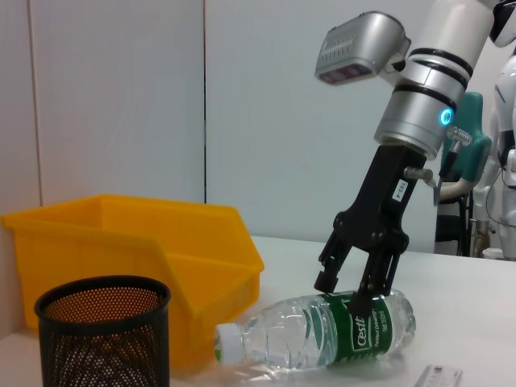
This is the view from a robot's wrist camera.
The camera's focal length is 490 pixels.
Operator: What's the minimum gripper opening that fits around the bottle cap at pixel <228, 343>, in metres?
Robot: 0.023 metres.
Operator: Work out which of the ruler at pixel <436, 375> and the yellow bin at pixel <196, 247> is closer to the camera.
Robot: The ruler.
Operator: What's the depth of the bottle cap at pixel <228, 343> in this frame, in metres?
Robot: 0.386 metres.
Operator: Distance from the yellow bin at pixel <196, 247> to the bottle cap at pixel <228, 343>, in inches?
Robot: 6.3 inches.
